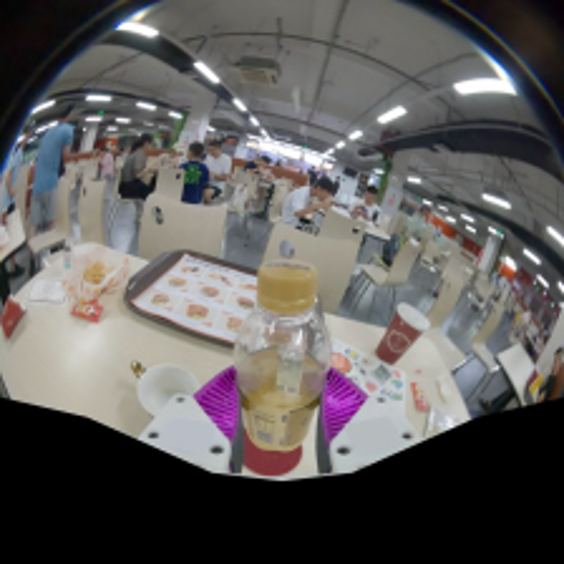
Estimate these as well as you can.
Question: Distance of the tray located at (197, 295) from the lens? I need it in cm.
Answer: 46.7

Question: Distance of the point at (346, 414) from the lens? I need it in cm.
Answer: 8.3

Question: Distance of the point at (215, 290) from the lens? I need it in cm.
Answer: 50.0

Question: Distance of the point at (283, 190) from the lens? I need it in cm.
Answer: 333.4

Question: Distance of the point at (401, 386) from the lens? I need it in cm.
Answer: 38.7

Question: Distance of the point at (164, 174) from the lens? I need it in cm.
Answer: 176.2

